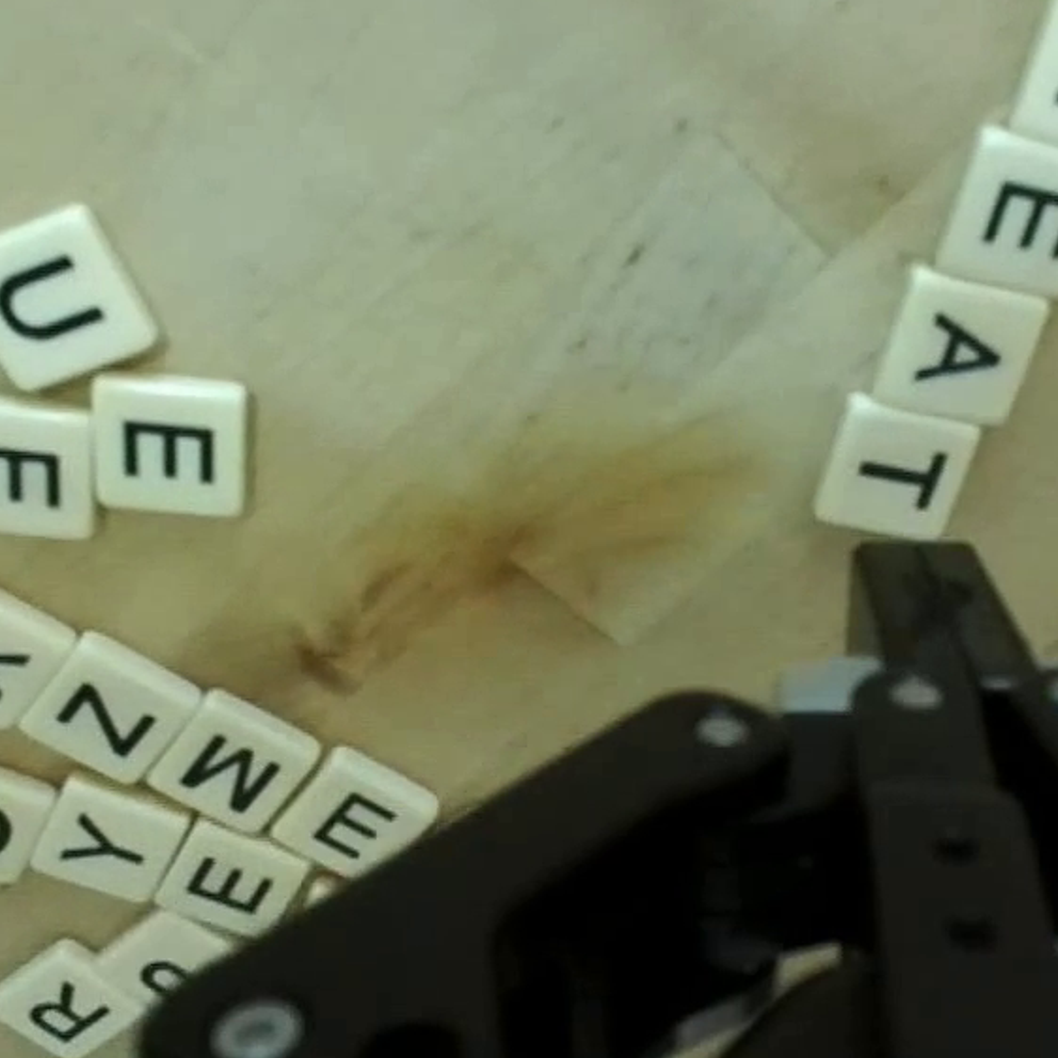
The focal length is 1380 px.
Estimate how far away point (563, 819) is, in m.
0.107
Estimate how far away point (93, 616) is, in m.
0.193
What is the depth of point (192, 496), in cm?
18.1
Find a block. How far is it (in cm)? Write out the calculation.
Pixel: (40, 281)
Edge pixels: (14, 226), (87, 373)
Size in the image = sqrt((87 - 14)^2 + (373 - 226)^2) = 164 px
True size ≈ 1.9 cm
Depth = focal length * true size / size in the image = 1380 * 1.9 / 164 = 16.0 cm
